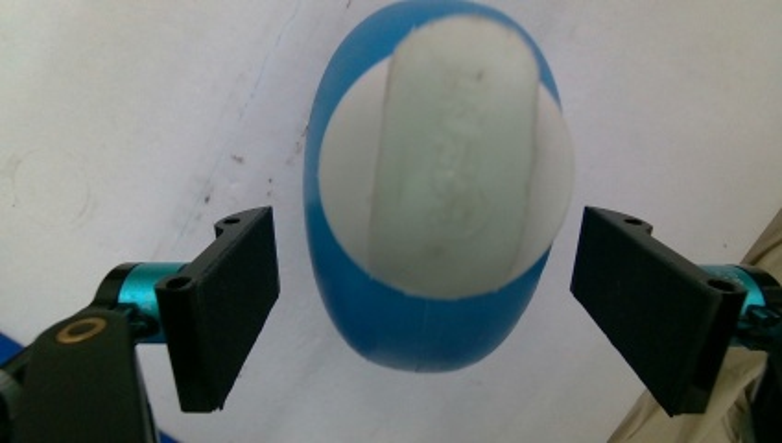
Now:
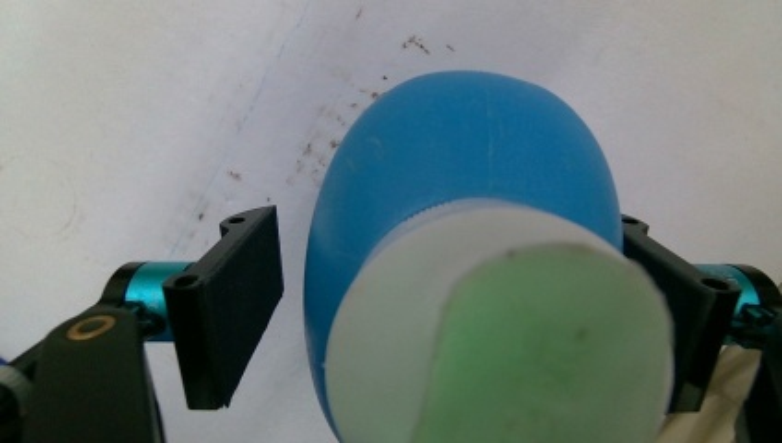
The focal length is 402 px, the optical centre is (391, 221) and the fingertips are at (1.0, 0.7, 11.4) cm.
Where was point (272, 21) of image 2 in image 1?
[268, 13]
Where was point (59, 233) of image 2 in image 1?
[74, 221]
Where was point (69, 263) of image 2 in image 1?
[83, 249]
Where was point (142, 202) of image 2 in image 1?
[152, 188]
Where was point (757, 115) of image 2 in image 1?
[723, 81]
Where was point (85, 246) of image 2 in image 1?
[99, 232]
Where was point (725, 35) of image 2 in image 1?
[689, 9]
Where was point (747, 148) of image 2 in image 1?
[717, 112]
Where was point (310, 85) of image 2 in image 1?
[306, 72]
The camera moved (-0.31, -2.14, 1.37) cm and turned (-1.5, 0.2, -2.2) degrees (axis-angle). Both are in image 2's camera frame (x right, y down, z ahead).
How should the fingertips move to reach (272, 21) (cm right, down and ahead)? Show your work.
Match in image 1: (268, 13)
Lens distortion: small
Corrected for the turn = (268, 13) rotated by (1.5, -0.2, 2.2) degrees = (273, -5)
Disparity in y = -5 - 21 = -26 px
Pixels from centre = -5 - 221 = -226 px
Depth = (focal length * move down - pixels from centre * move ahead) / disparity = (402 * (-2.14) - (-226) * 1.37) / (-26) = (-860.28 - (-309.62)) / (-26) = -550.66 / (-26) = 21.2 cm
Right of the camera: about -6.3 cm
Down from the camera: about -10.7 cm
From the fingertips = (right, down, depth) - fingertips = (-6.3, -10.7, 21.2) - (1.0, 0.7, 11.4) = (-7.3, -11.4, 9.8) cm
Would closing now pinch that exact spot? no
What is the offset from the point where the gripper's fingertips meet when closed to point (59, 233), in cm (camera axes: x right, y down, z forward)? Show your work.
Match in image 1: (74, 221)
Lens distortion: small
Corrected for the turn = (74, 221) rotated by (1.5, -0.2, 2.2) degrees = (72, 198)
Disparity in y = 198 - 233 = -35 px
Pixels from centre = 198 - 221 = -23 px
Depth = (focal length * move down - pixels from centre * move ahead) / disparity = (402 * (-2.14) - (-23) * 1.37) / (-35) = (-860.28 - (-31.51)) / (-35) = -828.77 / (-35) = 23.7 cm
Right of the camera: about -19.8 cm
Down from the camera: about 0.7 cm
From the fingertips = (right, down, depth) - fingertips = (-19.8, 0.7, 23.7) - (1.0, 0.7, 11.4) = (-20.8, 0.0, 12.3) cm
Would closing now pinch that exact spot? no
